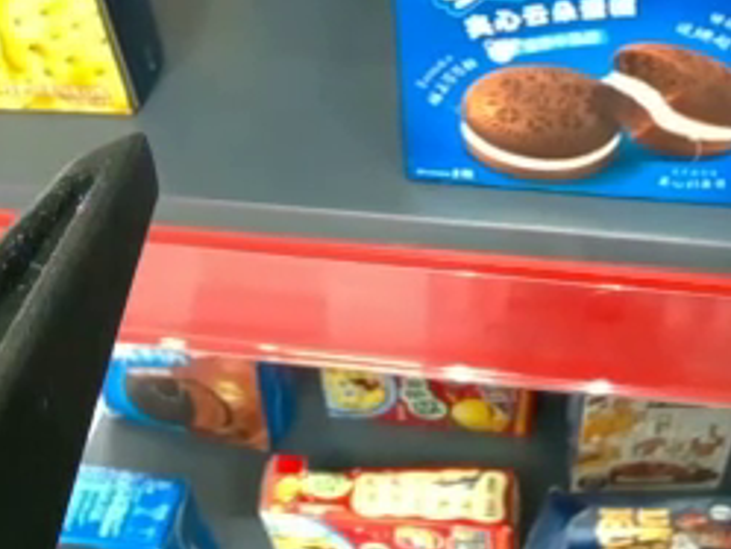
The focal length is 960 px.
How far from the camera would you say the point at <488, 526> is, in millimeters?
Around 532 millimeters.
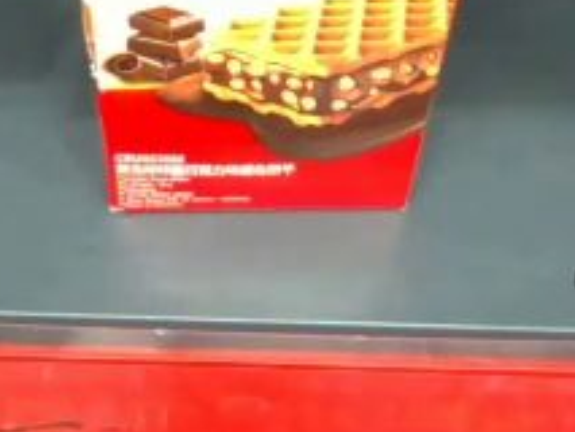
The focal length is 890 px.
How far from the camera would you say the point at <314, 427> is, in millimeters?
Around 250 millimeters.
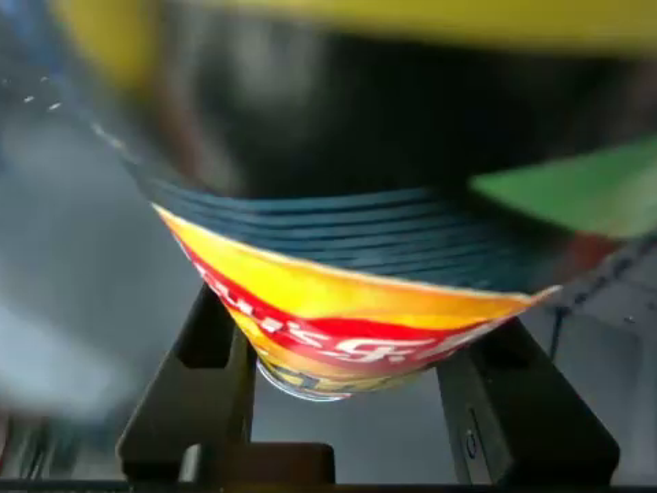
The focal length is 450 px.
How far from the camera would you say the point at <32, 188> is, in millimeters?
Around 356 millimeters.
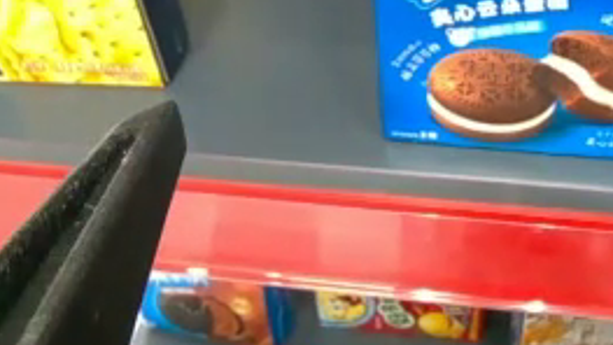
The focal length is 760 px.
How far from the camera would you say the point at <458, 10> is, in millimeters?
Around 226 millimeters.
